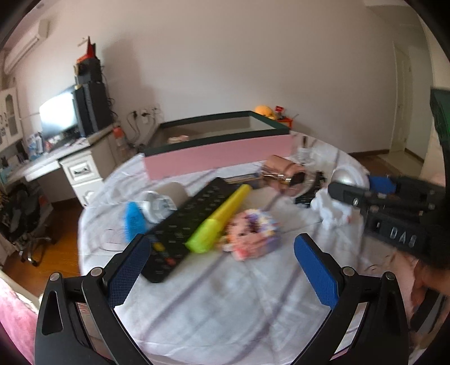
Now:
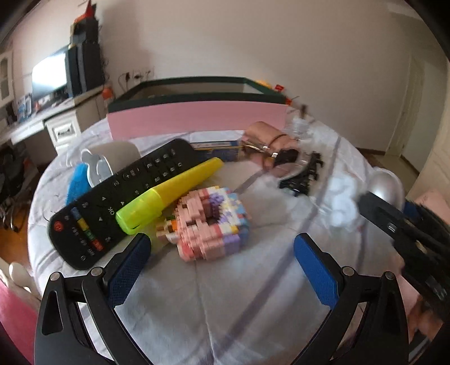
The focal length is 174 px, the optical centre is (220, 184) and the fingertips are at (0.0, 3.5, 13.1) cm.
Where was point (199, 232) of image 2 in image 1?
[248, 239]
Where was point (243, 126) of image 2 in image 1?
[257, 158]
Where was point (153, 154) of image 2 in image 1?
[201, 191]
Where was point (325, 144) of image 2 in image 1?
[326, 162]
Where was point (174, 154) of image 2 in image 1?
[217, 189]
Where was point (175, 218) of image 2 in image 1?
[228, 233]
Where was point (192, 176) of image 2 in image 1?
[233, 204]
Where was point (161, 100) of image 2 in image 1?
[187, 144]
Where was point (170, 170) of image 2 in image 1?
[214, 201]
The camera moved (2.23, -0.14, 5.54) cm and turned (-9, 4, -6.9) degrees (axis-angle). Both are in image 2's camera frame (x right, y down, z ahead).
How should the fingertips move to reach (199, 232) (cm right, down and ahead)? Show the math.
In image 1: (248, 239)
Lens distortion: too large to triangulate
Depth by eye ≈ 9.8 cm
Right of the camera ≈ -1.3 cm
Down from the camera ≈ 2.8 cm
Offset = (right, down, depth) - fingertips = (-1.3, 2.8, 9.8) - (0.0, 3.5, 13.1) = (-1.3, -0.7, -3.3) cm
Is that point where the fingertips would close? maybe
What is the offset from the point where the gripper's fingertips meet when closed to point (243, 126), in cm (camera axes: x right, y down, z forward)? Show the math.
In image 1: (257, 158)
Lens distortion: small
Corrected for the turn = (257, 158) rotated by (9, -4, 6.9) degrees = (250, 134)
Parallax in y = 134 - 126 = 8 px, too small to triangulate
Depth by eye ≈ 25.6 cm
Right of the camera ≈ 3.5 cm
Down from the camera ≈ -9.1 cm
Offset = (right, down, depth) - fingertips = (3.5, -9.1, 25.6) - (0.0, 3.5, 13.1) = (3.5, -12.6, 12.5) cm
Is that point where the fingertips would close? no
